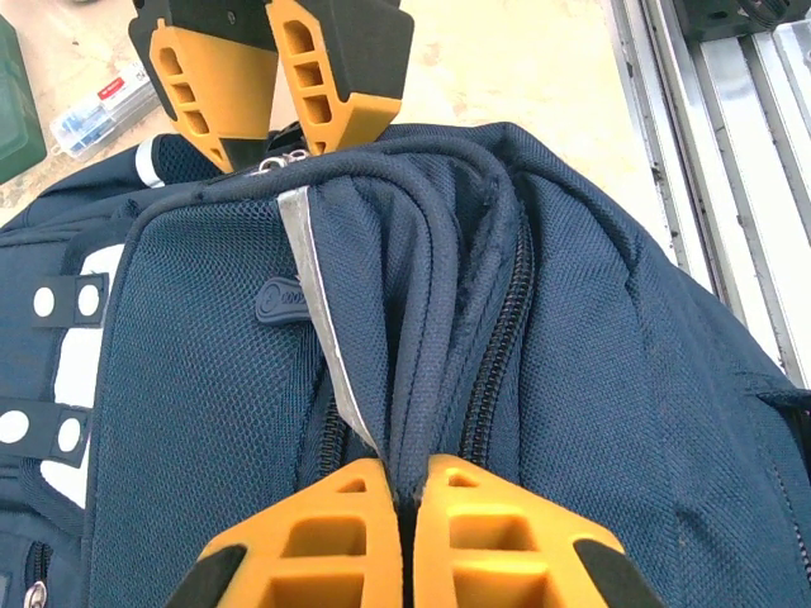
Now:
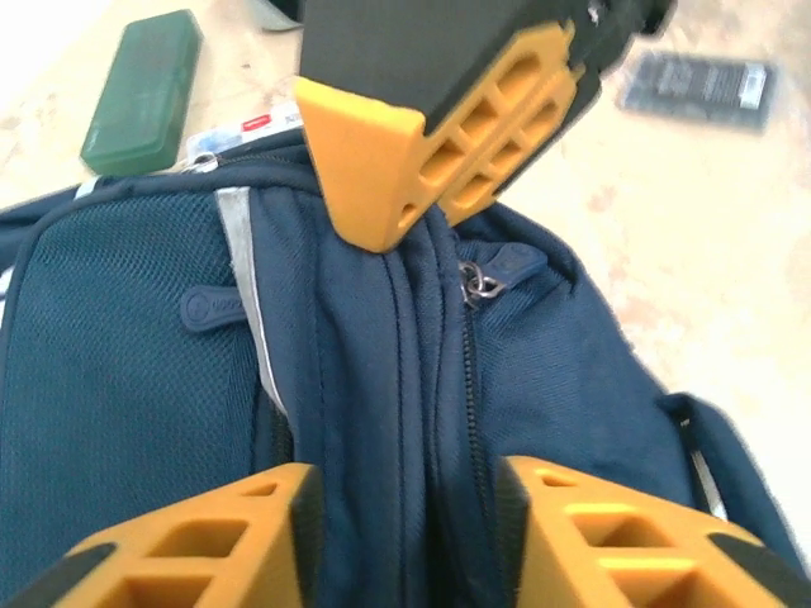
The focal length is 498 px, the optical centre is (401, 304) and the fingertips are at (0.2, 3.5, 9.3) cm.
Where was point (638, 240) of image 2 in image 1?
[467, 76]
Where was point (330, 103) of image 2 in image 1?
out of view
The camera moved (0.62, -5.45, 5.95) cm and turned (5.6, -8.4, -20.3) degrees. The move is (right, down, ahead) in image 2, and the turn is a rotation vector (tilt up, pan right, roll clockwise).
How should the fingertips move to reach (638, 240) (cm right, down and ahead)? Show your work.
Same point in image 1: (467, 76)
Lens distortion: small
With the camera's turn undone = (467, 76) rotated by (-5.6, 8.4, 20.3) degrees = (606, 173)
Parallax in y = 173 - 240 = -67 px
Pixels from centre = 173 - 304 = -131 px
Depth = (focal length × move down - pixels from centre × move ahead) / parallax = (498 × (-5.45) - (-131) × 5.95) / (-67) = (-2714.1 - (-779.45)) / (-67) = -1934.65 / (-67) = 28.9 cm
Right of the camera = (x - centre x) × depth / focal length = (638 - 401) × 28.9 / 498 = 13.8 cm
Down from the camera = (y - centre y) × depth / focal length = (240 - 304) × 28.9 / 498 = -3.7 cm
Offset = (right, down, depth) - fingertips = (13.8, -3.7, 28.9) - (0.2, 3.5, 9.3) = (13.6, -7.2, 19.6) cm
Between the fingers? no
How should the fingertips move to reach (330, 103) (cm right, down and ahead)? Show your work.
Same point in image 1: out of view, so can't triangulate
Depth by eye ≈ 9.3 cm
Right of the camera = (x - centre x) × depth / focal length = (330 - 401) × 9.3 / 498 = -1.3 cm
Down from the camera = (y - centre y) × depth / focal length = (103 - 304) × 9.3 / 498 = -3.8 cm
Offset = (right, down, depth) - fingertips = (-1.3, -3.8, 9.3) - (0.2, 3.5, 9.3) = (-1.5, -7.3, 0.0) cm
Between the fingers? no
